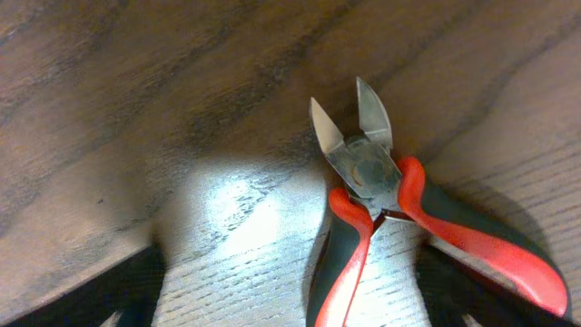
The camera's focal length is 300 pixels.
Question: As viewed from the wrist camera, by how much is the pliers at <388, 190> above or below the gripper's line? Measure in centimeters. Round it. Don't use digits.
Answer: up three centimetres

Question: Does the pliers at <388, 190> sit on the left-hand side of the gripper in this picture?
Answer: no

